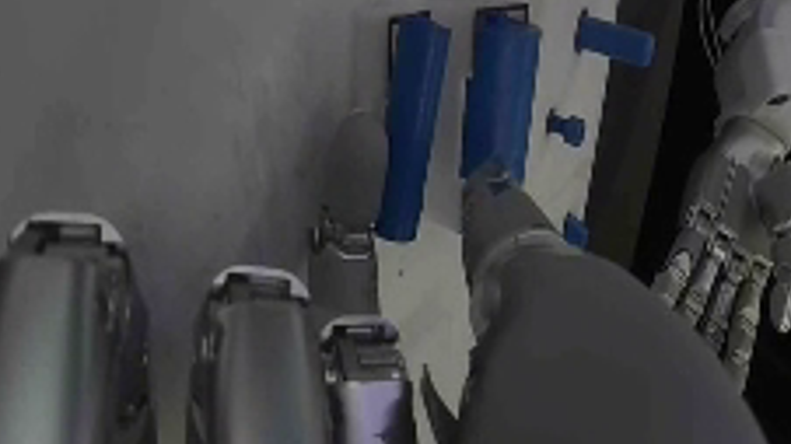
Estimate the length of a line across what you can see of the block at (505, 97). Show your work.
Real size: about 2.5 cm
Edges: (465, 92), (535, 101)
Size in pixels = sqrt((535 - 465)^2 + (101 - 92)^2) = 71 px
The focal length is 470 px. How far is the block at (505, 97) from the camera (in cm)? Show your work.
Depth = focal length * real size / size in pixels = 470 * 2.5 / 71 = 16.5 cm
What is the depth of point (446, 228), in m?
0.201
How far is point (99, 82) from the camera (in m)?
0.081
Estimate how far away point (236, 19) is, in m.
0.102
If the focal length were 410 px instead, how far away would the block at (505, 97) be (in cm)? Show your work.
Depth = focal length * real size / size in pixels = 410 * 2.5 / 71 = 14.4 cm
